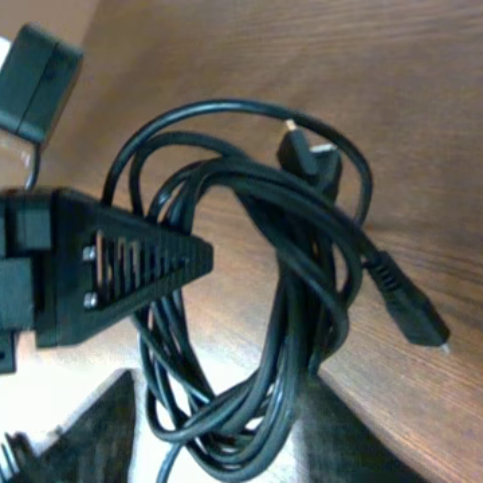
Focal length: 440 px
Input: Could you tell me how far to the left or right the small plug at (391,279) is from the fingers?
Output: 2.8 in to the right
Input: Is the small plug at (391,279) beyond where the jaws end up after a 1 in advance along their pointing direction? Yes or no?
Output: yes
